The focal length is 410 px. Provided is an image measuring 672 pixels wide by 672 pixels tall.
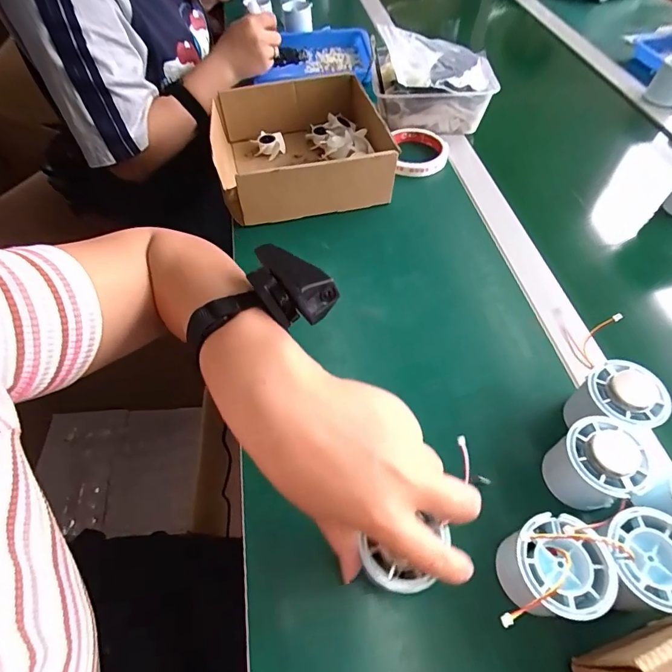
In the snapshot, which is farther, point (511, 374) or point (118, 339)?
point (511, 374)

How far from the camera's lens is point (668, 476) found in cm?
27.6

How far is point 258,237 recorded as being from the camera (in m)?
0.487

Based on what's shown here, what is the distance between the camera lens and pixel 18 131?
119.6 centimetres

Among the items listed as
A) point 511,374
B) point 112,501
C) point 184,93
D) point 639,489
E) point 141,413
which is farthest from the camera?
point 141,413

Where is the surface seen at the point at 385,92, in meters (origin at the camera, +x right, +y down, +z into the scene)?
(0.067, -0.327, 0.558)

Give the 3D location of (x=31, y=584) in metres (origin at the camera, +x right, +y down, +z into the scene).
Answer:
(-0.160, 0.130, 0.217)

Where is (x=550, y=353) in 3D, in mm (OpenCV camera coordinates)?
(199, 16, 385)

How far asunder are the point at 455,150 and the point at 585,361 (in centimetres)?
36.4

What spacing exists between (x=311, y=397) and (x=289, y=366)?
0.075 feet

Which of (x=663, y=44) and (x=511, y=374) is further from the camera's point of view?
(x=663, y=44)

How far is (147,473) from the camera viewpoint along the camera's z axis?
3.385 ft

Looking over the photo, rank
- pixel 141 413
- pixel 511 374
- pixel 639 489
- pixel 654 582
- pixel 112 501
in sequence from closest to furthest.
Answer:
1. pixel 654 582
2. pixel 639 489
3. pixel 511 374
4. pixel 112 501
5. pixel 141 413

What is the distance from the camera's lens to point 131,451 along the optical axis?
105.5cm

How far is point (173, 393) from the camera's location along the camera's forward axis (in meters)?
1.129

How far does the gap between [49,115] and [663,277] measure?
64.21 inches

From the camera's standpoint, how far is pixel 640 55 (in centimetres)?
74.7

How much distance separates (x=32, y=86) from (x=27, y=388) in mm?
1190

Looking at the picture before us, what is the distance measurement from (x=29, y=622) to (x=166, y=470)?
89.7cm

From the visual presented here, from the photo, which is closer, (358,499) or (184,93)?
(358,499)

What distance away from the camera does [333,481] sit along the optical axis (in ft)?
0.687

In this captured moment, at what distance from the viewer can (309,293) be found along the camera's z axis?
262mm

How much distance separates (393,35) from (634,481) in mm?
567
